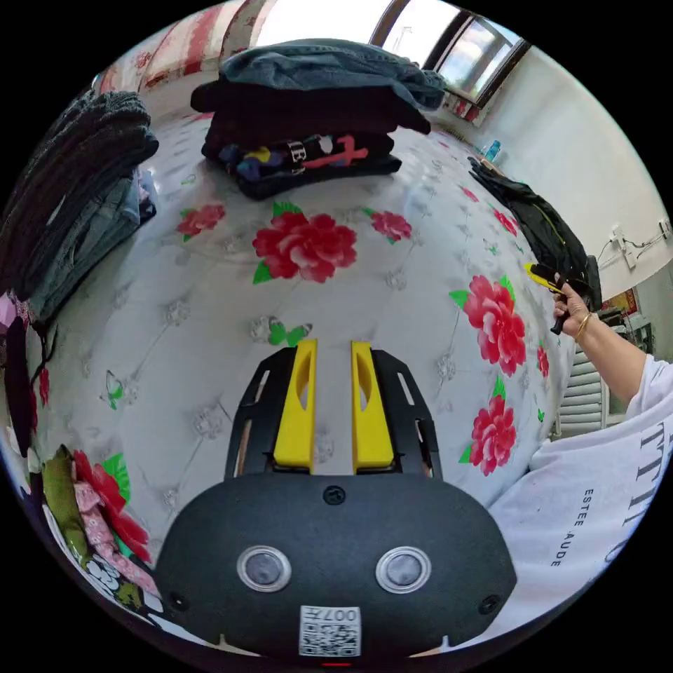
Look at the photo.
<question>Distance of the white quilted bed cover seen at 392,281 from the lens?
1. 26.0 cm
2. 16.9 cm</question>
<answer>1. 26.0 cm</answer>
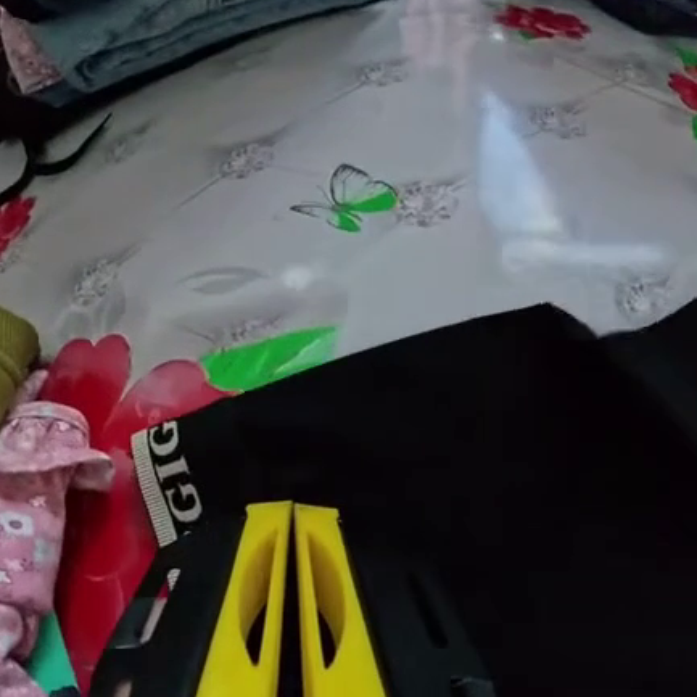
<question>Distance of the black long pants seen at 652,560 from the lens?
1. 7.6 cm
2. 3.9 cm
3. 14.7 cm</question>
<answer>3. 14.7 cm</answer>
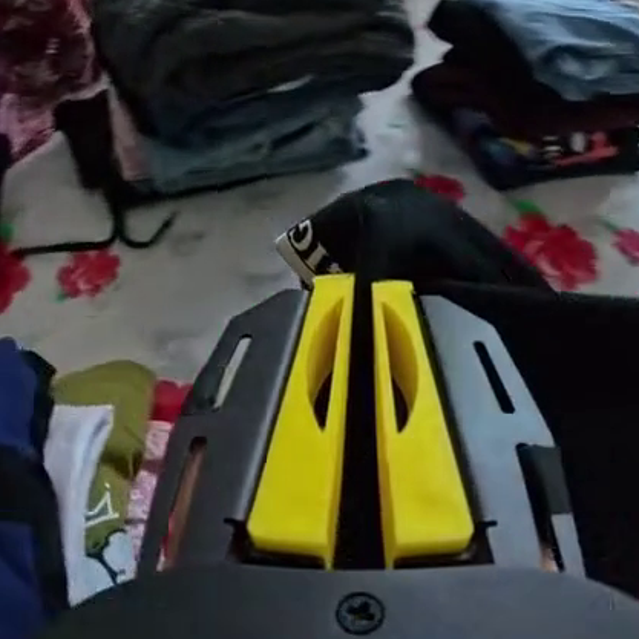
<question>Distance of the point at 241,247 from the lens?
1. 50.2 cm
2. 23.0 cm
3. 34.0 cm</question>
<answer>1. 50.2 cm</answer>
